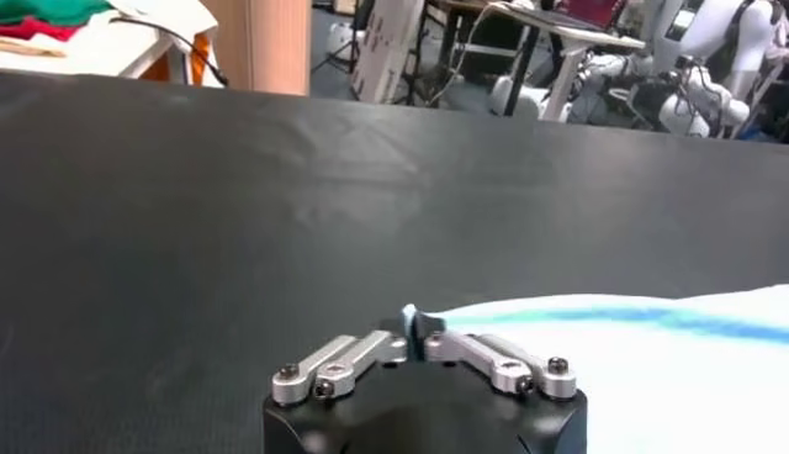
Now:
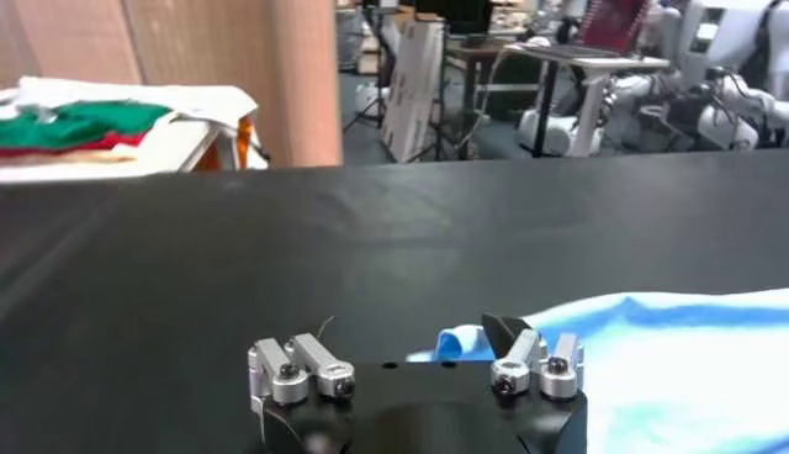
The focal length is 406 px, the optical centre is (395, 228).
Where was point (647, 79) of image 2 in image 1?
[621, 60]
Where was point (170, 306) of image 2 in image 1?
[91, 222]
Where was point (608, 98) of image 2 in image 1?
[582, 73]
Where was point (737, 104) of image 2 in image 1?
[699, 96]
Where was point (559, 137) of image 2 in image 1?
[528, 108]
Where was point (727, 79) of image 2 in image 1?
[695, 70]
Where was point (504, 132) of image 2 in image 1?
[476, 95]
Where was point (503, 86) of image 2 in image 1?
[481, 48]
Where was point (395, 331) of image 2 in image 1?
[345, 272]
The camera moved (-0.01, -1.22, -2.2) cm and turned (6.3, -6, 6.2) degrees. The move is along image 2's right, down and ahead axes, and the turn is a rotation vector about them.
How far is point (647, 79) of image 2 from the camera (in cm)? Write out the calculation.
Same point in image 1: (621, 60)
Lens distortion: small
With the camera's turn undone = (621, 60) rotated by (-6.3, 6, -6.2) degrees = (651, 76)
Disparity in x = 651 - 647 = 4 px, too small to triangulate
Depth ~ 190.5 cm
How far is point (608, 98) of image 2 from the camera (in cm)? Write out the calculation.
Same point in image 1: (582, 73)
Lens distortion: small
With the camera's turn undone = (582, 73) rotated by (-6.3, 6, -6.2) degrees = (612, 94)
Disparity in x = 612 - 608 = 4 px, too small to triangulate
Depth ~ 187.9 cm
